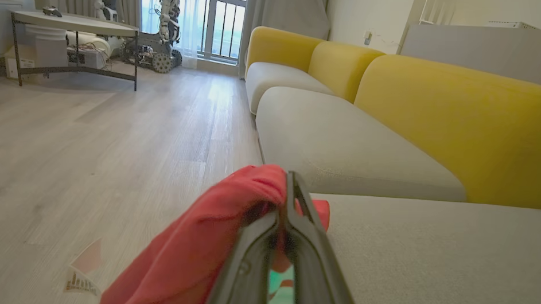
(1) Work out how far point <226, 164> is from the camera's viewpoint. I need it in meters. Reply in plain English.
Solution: The distance between the lens and point <226, 164> is 1.42 meters.
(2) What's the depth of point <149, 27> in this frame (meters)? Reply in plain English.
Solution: From where the picture was taken, point <149, 27> is about 3.35 meters away.
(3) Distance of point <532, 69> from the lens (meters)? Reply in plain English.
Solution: From the look of it, point <532, 69> is 0.99 meters from the camera.
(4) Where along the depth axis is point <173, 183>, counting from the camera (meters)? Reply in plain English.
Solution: The z-distance from the camera to point <173, 183> is 1.20 meters.
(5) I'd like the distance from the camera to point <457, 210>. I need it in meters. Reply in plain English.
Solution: The distance from the camera to point <457, 210> is 0.65 meters.
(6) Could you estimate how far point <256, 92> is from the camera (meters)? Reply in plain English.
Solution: The z-distance from the camera to point <256, 92> is 1.91 meters.
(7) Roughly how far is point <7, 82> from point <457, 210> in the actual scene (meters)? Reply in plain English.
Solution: The direct distance between point <7, 82> and point <457, 210> works out to 2.59 meters.
